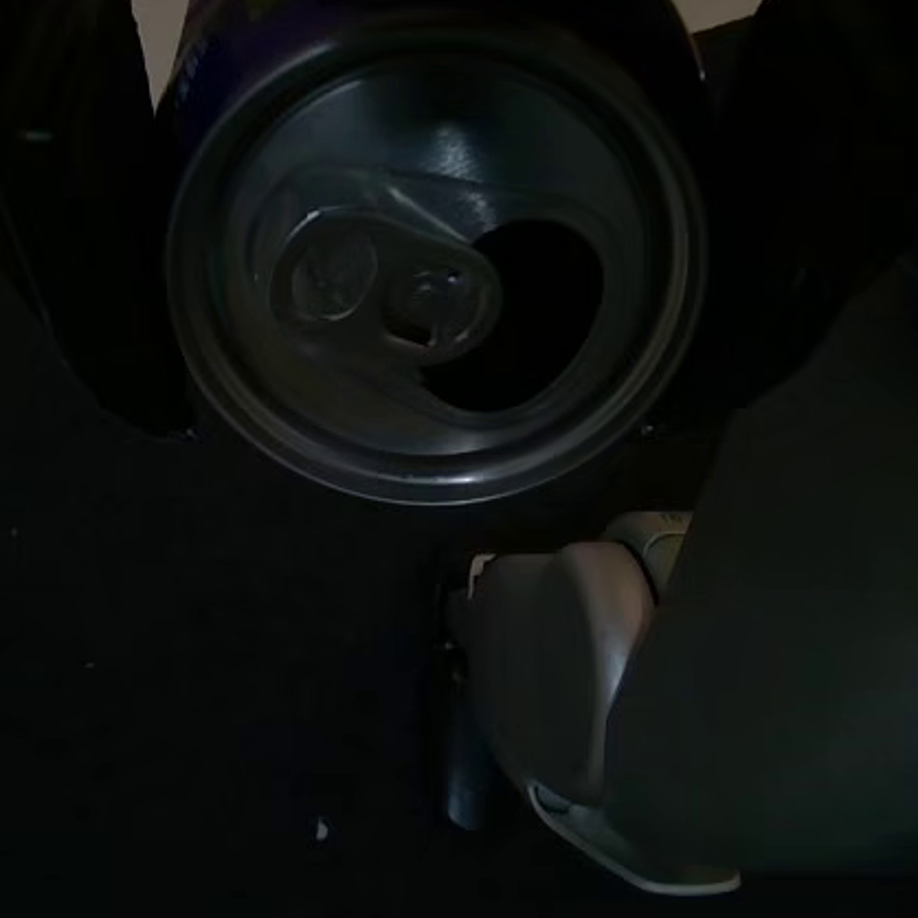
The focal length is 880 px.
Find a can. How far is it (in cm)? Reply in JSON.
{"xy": [438, 240], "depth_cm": 7.7}
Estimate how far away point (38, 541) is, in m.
0.593
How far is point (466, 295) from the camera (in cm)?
8.0
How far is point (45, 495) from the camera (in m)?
0.601
